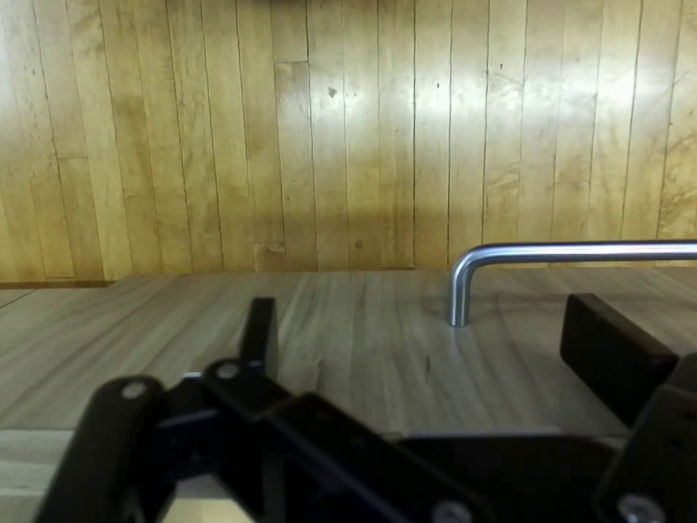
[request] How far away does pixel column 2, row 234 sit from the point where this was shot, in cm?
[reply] 94.6 cm
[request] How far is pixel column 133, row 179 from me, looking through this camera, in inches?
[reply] 36.0 in
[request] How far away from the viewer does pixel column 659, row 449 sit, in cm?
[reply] 8.7 cm
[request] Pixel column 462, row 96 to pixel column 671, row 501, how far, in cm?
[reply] 85.6 cm
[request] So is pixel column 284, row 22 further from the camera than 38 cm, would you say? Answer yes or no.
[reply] Yes
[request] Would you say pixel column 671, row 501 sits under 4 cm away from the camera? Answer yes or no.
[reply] No
